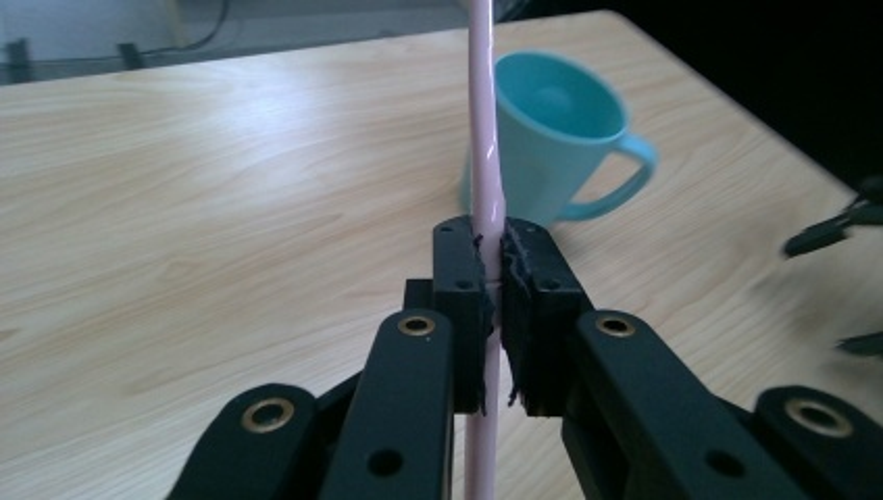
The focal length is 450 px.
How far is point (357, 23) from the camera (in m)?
1.653
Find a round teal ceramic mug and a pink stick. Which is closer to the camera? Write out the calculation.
Round teal ceramic mug: at (563, 117), depth ≈ 31.6 cm
Pink stick: at (488, 203), depth ≈ 9.9 cm
Compare the depths: 9.9 < 31.6
Closer: pink stick
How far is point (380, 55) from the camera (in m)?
0.429
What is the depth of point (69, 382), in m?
0.209
